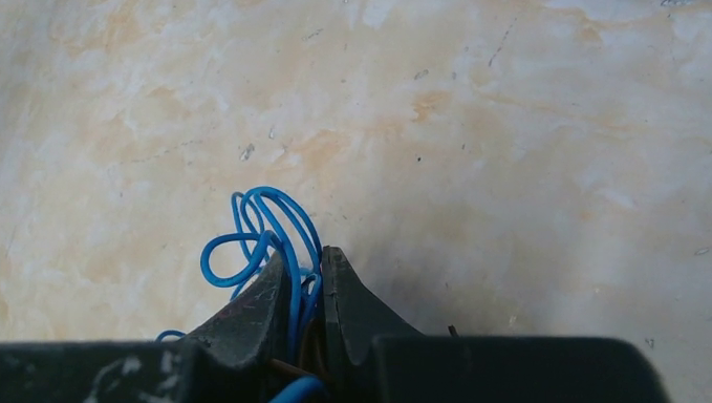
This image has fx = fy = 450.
The surface at <699, 380> — depth? No need to be exact.
Answer: 12 cm
Does the surface at <445, 164> fall at a range of less than 40 cm from the camera?
Answer: yes
Which one's further back, the surface at <500, 103> or the surface at <78, 270>?
Answer: the surface at <78, 270>
